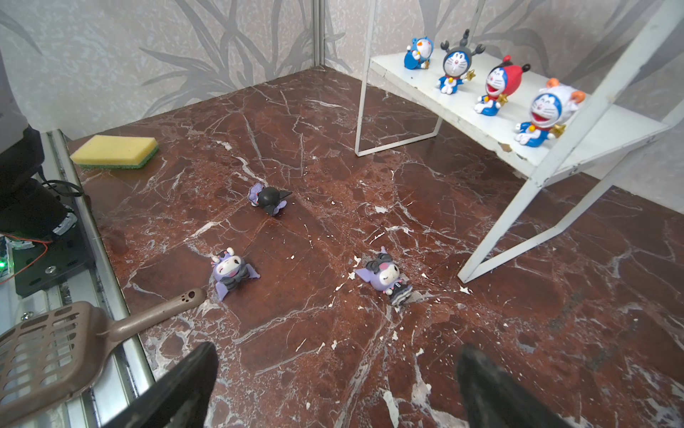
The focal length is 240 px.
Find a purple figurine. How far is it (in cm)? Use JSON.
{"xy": [231, 269], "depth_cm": 28.0}
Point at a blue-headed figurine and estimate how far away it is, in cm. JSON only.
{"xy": [416, 60], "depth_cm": 32.6}
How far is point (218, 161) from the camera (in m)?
0.463
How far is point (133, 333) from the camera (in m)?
0.257
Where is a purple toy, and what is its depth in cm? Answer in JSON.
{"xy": [267, 198], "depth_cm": 36.0}
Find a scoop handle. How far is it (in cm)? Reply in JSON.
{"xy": [129, 326], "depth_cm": 25.7}
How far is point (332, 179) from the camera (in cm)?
43.8
